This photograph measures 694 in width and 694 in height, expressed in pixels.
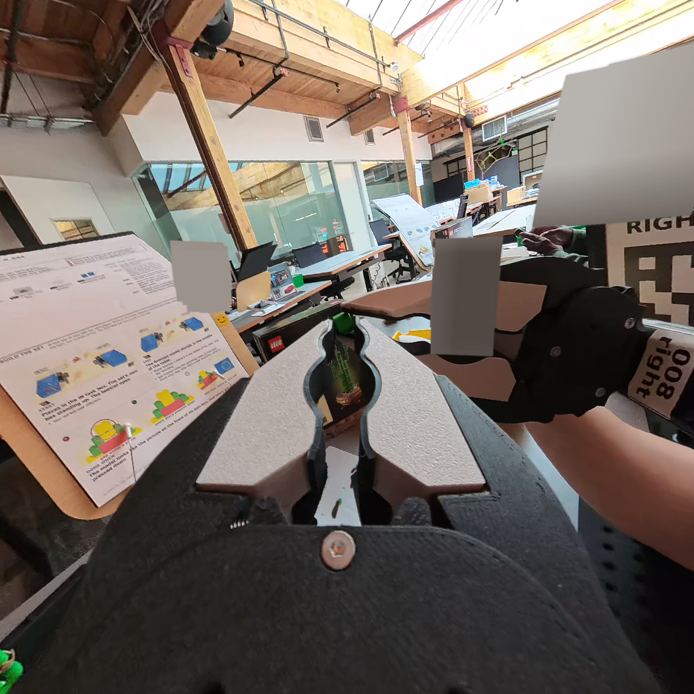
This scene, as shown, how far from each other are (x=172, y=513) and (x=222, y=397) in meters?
0.034

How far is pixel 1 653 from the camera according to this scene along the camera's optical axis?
0.224m

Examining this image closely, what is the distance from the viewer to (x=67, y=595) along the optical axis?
0.389 m

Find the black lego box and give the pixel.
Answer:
(292,336)

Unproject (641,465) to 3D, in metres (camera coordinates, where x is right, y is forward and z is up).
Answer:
(0.245, 0.242, -0.099)

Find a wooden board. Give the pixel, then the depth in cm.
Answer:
(81, 504), 39.1 cm

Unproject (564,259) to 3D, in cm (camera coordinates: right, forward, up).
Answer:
(10.7, 14.2, 4.3)

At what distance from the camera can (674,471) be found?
23.7 cm

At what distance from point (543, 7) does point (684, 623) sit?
22.199 ft

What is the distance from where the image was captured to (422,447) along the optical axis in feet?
0.236

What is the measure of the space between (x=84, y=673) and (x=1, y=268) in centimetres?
66.4

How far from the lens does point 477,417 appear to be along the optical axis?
0.080 metres

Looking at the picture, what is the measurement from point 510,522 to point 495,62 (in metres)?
6.935

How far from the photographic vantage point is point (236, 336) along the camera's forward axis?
591 mm

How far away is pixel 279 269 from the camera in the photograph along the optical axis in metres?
2.353

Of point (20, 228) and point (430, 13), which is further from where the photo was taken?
point (430, 13)

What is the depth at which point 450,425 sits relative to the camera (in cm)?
7.8

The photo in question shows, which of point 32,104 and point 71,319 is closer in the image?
point 71,319

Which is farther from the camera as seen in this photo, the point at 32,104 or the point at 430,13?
the point at 430,13
